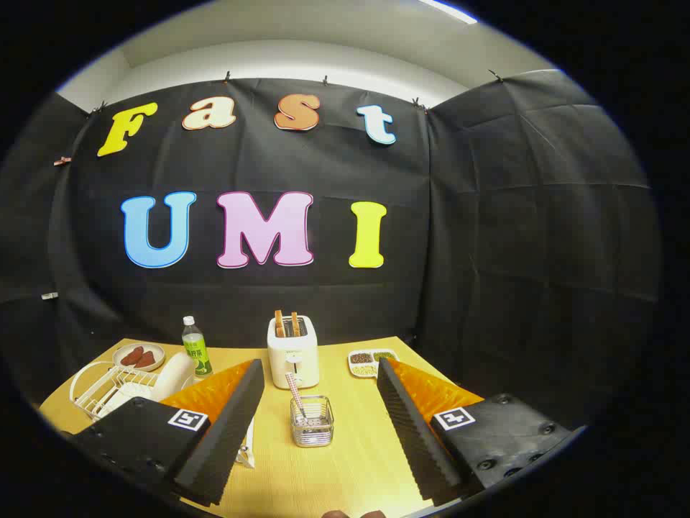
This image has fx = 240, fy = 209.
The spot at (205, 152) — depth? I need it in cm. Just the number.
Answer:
68.6
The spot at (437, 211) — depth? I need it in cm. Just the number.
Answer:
102.6
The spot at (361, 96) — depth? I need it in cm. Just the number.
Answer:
91.2
